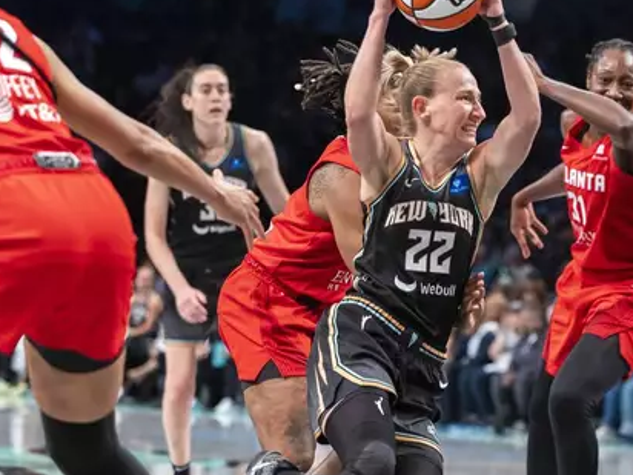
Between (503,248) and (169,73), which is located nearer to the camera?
(503,248)

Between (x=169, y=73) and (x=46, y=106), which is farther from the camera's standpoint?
(x=169, y=73)

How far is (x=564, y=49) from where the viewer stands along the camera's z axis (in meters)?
21.1

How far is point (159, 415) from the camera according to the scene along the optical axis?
593 inches

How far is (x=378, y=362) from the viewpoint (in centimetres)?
473

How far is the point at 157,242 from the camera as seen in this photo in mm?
7463

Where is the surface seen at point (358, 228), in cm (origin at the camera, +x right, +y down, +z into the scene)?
(14, -3, 504)

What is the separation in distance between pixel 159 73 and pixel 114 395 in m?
18.9

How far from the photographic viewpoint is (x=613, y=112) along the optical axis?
5897mm

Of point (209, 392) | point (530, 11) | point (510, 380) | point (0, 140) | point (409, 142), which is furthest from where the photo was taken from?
point (530, 11)

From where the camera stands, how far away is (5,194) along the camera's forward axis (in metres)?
3.68

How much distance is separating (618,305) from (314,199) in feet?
5.14

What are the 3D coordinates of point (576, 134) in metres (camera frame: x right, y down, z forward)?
(1.10, -0.43, 6.55)

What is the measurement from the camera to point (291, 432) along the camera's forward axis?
525 cm

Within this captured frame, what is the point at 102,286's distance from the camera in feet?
12.3

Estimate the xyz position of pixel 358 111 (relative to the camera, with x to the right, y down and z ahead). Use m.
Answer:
(0.13, -0.38, 4.72)

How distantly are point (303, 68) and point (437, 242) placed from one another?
128 centimetres

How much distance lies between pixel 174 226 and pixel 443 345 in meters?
3.30

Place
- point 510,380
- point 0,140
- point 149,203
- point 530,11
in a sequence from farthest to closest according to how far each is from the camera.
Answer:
1. point 530,11
2. point 510,380
3. point 149,203
4. point 0,140

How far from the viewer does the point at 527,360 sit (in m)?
13.2

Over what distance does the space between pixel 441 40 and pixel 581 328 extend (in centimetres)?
1531

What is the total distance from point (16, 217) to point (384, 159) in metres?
1.51

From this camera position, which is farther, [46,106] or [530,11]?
[530,11]
